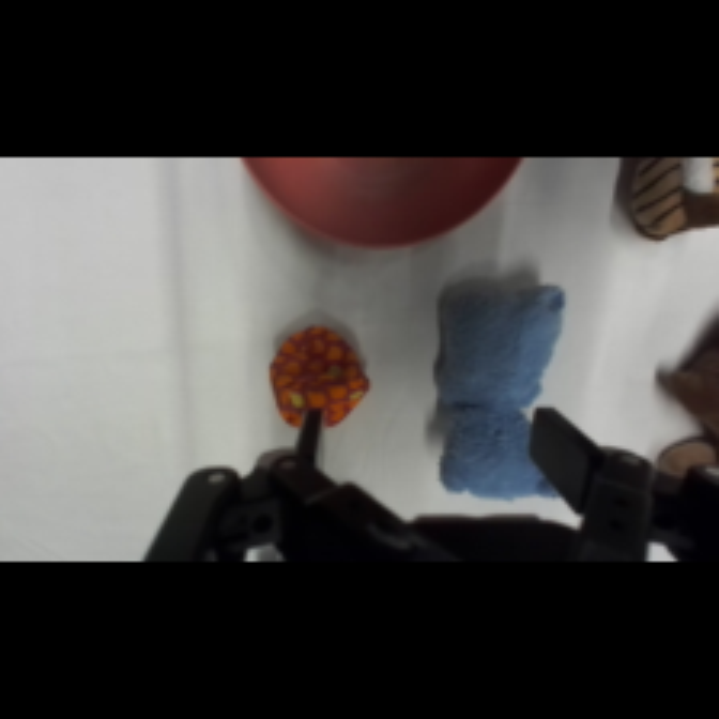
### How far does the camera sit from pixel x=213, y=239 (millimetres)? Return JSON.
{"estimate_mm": 277}

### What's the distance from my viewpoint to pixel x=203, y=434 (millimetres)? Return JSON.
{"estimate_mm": 317}

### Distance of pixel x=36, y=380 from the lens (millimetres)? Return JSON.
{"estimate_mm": 302}

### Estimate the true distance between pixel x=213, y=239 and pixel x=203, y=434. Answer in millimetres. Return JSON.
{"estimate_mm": 154}

